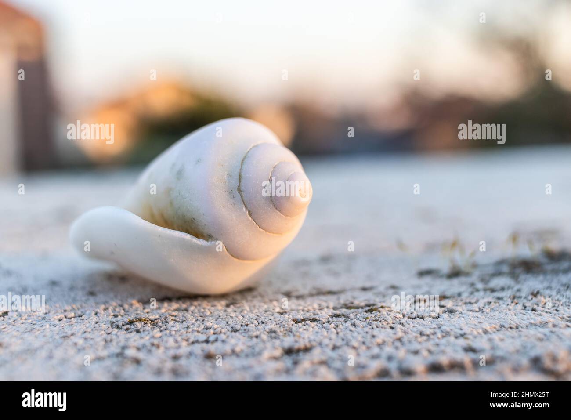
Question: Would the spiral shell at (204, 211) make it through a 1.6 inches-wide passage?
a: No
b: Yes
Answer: b

